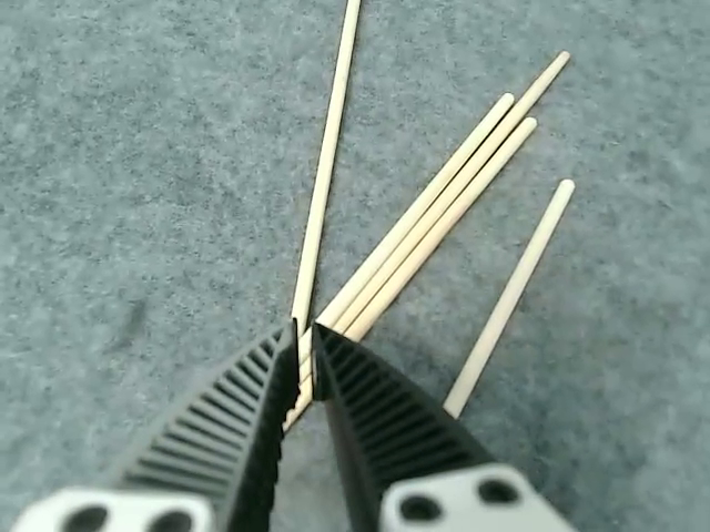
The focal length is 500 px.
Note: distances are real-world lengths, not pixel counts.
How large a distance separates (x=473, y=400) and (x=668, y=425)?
0.065m

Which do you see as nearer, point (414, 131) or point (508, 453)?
point (508, 453)

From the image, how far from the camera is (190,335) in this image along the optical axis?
0.173 m

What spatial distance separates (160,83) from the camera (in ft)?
0.694

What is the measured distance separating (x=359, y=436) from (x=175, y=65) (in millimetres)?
187

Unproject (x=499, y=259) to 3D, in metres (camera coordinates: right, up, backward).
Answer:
(0.055, 0.002, -0.188)

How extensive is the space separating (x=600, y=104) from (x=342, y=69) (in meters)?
0.112

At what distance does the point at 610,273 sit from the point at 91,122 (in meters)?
0.211

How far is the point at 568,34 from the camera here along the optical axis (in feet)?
0.757

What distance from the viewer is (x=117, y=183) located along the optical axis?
0.636 feet

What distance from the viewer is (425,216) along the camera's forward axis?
0.192 m

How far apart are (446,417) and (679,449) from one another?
12.0 cm

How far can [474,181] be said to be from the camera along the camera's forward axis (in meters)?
0.198

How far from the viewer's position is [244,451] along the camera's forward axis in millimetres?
84

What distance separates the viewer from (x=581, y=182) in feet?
0.662

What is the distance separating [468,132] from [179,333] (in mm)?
138

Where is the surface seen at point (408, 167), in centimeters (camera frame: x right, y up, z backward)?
(2.2, 4.0, -20.1)

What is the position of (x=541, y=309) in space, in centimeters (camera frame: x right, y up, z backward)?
(6.8, -1.6, -18.1)

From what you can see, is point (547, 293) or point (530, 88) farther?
point (530, 88)

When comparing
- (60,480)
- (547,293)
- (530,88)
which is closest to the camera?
(60,480)

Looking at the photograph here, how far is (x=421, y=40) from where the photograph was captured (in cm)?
22.6

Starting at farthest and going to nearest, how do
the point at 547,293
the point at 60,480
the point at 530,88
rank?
1. the point at 530,88
2. the point at 547,293
3. the point at 60,480

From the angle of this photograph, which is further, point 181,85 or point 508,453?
point 181,85
